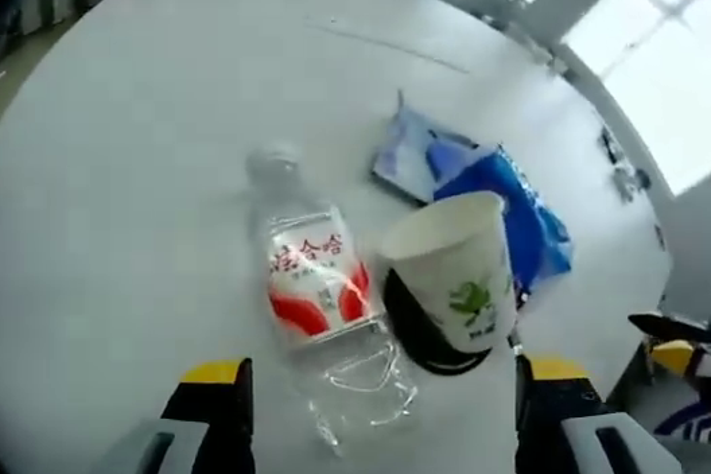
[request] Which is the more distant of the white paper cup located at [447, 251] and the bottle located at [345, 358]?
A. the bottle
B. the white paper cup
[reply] A.
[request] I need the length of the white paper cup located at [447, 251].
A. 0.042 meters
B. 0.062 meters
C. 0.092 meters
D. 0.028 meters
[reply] C.
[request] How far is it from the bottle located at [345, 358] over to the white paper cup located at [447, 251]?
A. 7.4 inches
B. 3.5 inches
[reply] B.
